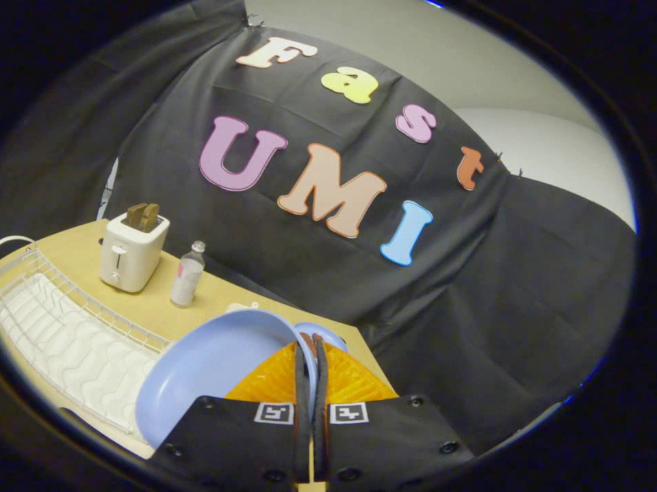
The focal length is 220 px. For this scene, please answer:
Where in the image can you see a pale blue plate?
[206, 372]

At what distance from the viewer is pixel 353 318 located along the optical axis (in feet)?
3.07

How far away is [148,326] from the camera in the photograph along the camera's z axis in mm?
339

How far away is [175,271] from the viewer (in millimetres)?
589

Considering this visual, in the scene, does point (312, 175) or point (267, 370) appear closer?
point (267, 370)

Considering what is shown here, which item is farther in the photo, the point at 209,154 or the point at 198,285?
the point at 209,154

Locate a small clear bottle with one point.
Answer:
(187,276)

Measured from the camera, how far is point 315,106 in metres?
0.71

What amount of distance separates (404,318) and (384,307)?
14.1 centimetres

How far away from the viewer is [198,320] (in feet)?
1.51

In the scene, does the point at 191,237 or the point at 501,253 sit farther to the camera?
the point at 501,253

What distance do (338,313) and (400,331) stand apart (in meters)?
0.40

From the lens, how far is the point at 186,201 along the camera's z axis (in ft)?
2.33

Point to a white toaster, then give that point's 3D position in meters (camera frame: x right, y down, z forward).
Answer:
(132,254), at (-0.428, 0.016, 0.353)

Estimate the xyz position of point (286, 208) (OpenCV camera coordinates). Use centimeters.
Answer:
(-15.1, -15.9, 79.5)

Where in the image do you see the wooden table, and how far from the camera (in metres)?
[199,301], 0.535 metres

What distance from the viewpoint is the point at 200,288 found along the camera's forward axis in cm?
59.4

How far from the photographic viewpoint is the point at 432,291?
1.02 m

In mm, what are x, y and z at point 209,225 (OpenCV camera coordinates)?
(-441, -91, 754)

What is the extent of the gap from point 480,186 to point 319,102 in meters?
0.89

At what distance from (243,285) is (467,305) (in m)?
1.03

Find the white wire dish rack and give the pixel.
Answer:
[69,328]
